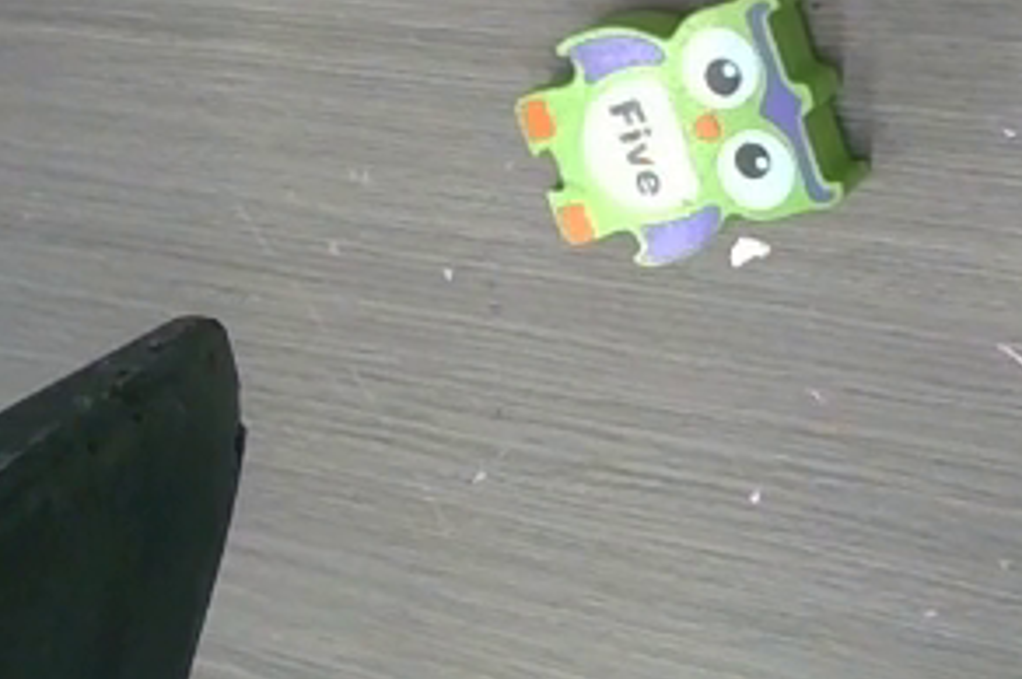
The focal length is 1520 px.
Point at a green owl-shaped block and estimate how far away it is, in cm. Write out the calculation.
Position in the image: (687, 138)
Edge pixels: (556, 173), (833, 74)
Size in the image = sqrt((833 - 556)^2 + (173 - 74)^2) = 294 px
True size ≈ 6.7 cm
Distance = focal length * true size / size in the image = 1520 * 6.7 / 294 = 34.6 cm
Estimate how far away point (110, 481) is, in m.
0.116
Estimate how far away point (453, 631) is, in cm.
42.0
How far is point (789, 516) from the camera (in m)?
0.367
